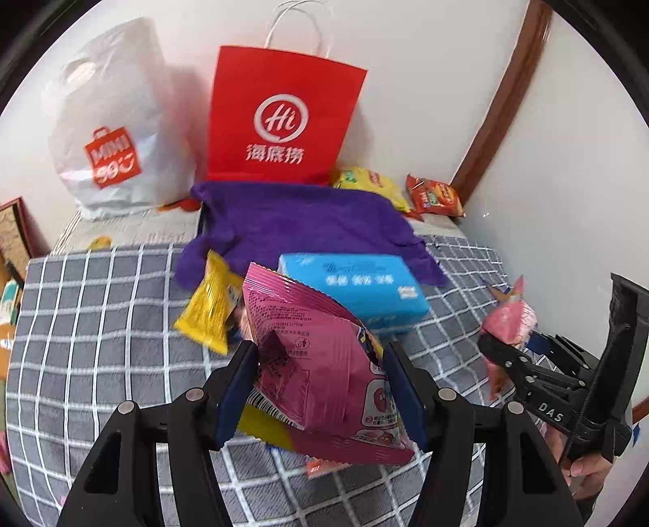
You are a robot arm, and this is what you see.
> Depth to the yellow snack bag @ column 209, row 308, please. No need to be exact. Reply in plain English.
Maybe 211 millimeters.
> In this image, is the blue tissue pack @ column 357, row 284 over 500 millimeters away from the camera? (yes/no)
No.
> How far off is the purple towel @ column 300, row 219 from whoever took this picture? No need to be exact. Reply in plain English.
Maybe 404 millimeters.
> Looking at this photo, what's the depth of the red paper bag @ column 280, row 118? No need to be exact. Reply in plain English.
Estimated at 329 millimeters.
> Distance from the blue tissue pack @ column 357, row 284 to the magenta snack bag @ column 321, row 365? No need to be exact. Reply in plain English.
About 163 millimeters, straight-line.
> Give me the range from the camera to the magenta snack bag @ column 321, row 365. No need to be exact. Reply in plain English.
It's about 94 millimeters away.
